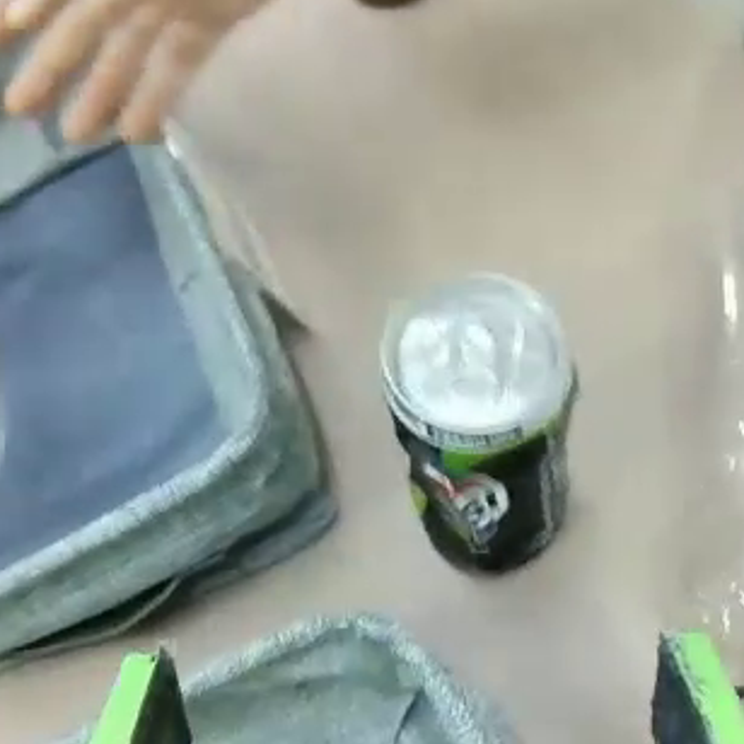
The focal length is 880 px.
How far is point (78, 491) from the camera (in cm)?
38.5
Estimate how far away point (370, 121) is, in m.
0.461
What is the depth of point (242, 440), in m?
0.284
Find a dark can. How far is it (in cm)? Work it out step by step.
Pixel: (479, 378)
Edge pixels: (401, 446), (572, 401)
Size in the image = √((572 − 401)² + (446 − 401)²) = 177 px
Actual size ≈ 5.3 cm
Depth = focal length × actual size / size in the image = 880 × 5.3 / 177 = 26.4 cm
